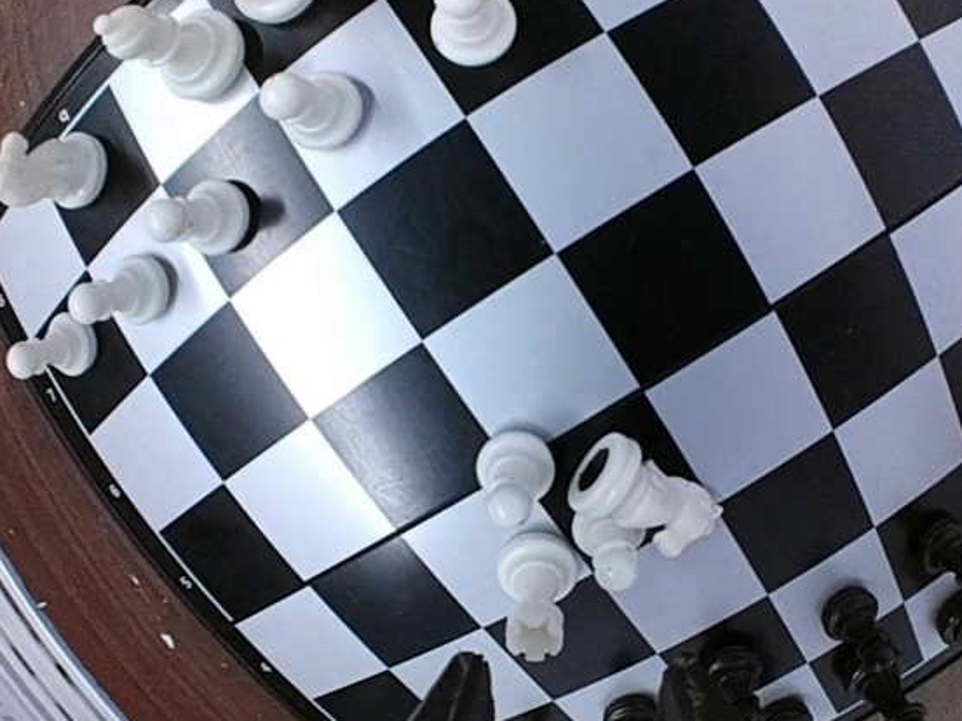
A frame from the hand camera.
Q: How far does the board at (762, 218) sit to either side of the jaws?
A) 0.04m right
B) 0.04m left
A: A
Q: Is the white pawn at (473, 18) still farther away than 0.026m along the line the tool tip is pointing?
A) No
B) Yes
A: B
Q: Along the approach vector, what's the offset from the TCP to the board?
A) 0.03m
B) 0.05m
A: B
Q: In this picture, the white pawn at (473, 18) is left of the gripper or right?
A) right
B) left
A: B
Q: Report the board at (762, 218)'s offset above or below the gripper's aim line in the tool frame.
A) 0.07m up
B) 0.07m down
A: A
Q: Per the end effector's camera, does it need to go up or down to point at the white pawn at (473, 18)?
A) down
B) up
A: B
